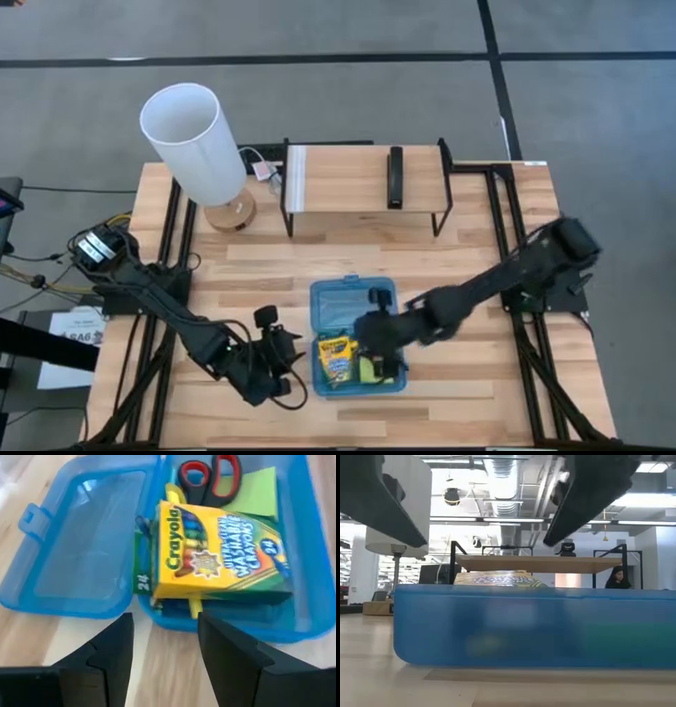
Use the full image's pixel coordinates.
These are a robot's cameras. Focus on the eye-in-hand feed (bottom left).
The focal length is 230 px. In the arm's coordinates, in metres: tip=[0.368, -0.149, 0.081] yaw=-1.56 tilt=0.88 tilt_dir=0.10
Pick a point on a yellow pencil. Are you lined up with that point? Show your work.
Yellow pencil: pixel (194, 606)
Spot straight below the gripper: (168, 661)
Error right in the picture: about 0.023 m
Error up in the picture: about 0.035 m
Picture right, in the arm's axes = (cos(yaw), sin(yaw)) = (cos(-1.56), sin(-1.56)) = (0.011, -1.000)
Picture up, in the arm's axes = (-sin(yaw), cos(yaw)) = (1.000, 0.011)
Move = error right * picture right + error up * picture up = 0.023 * (0.011, -1.000) + 0.035 * (1.000, 0.011) = (0.035, -0.023) m
Goal = tip + move = (0.368, -0.149) + (0.035, -0.023) = (0.403, -0.172) m
Length of the move = sqrt(0.035^2 + (-0.023)^2) = 0.042 m
Lined up (within 0.02 m)? 0.042 >= 0.02, so no
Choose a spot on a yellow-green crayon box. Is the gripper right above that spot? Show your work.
Yellow-green crayon box: pixel (219, 560)
Spot straight below the gripper: (168, 661)
Error right in the picture: about 0.042 m
Error up in the picture: about 0.061 m
Picture right, in the arm's axes = (cos(yaw), sin(yaw)) = (cos(-1.56), sin(-1.56)) = (0.011, -1.000)
Picture up, in the arm's axes = (-sin(yaw), cos(yaw)) = (1.000, 0.011)
Move = error right * picture right + error up * picture up = 0.042 * (0.011, -1.000) + 0.061 * (1.000, 0.011) = (0.061, -0.041) m
Goal = tip + move = (0.368, -0.149) + (0.061, -0.041) = (0.429, -0.190) m
Length of the move = sqrt(0.061^2 + (-0.041)^2) = 0.073 m
Lined up (within 0.02 m)? 0.073 >= 0.02, so no
